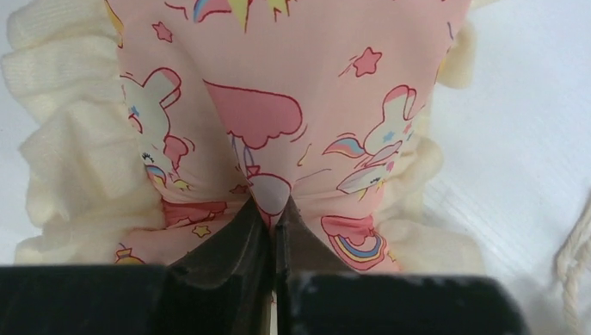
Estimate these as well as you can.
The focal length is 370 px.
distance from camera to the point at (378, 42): 11.0 cm.
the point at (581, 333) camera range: 23.8 cm.
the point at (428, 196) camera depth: 19.6 cm.
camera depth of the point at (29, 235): 16.4 cm.
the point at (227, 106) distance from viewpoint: 11.0 cm.
